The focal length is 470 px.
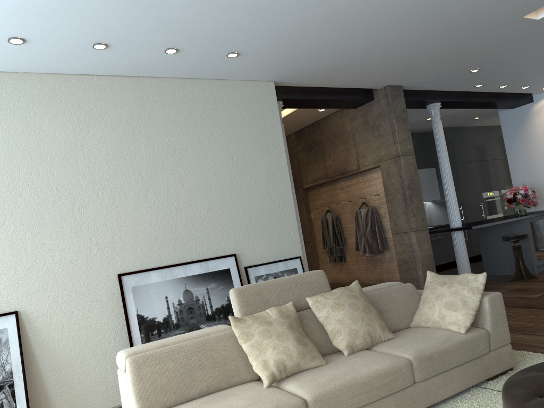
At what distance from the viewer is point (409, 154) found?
6.31 metres

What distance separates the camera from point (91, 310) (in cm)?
409

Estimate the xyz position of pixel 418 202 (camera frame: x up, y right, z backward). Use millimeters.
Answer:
(25, 1946, -6264)

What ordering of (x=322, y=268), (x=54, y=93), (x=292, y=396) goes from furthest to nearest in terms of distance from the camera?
(x=322, y=268), (x=54, y=93), (x=292, y=396)

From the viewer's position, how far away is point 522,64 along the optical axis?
6316mm

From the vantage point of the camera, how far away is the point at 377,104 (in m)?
6.49

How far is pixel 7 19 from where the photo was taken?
3.22 meters

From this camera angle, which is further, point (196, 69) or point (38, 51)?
point (196, 69)

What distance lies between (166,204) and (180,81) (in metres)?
1.29

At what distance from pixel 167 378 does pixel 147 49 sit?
2.71m

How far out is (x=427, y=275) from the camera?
12.5ft

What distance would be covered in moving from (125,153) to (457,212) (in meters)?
5.11

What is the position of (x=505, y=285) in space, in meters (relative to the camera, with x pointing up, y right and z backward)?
(-1.20, 3.44, -6.95)

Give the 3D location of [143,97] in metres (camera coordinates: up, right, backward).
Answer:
(1.04, -1.25, -4.59)

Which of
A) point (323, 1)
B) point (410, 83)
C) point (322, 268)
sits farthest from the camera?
point (322, 268)

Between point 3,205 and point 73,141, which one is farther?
point 73,141

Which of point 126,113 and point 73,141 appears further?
point 126,113

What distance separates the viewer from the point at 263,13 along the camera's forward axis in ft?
12.2

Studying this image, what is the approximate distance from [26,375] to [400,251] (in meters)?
4.60

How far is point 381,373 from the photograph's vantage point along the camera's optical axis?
2.78 m

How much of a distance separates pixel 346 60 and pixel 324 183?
9.95 feet

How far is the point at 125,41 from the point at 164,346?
2432 mm

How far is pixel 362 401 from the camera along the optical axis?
268cm
